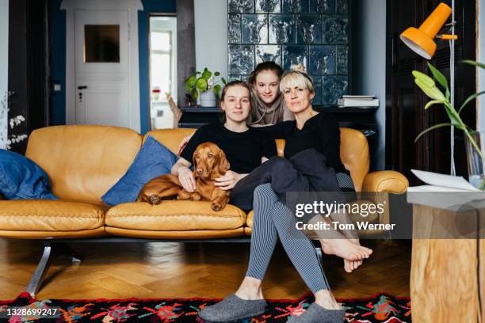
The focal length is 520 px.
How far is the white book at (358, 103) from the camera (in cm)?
399.4
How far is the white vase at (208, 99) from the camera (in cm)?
427.3
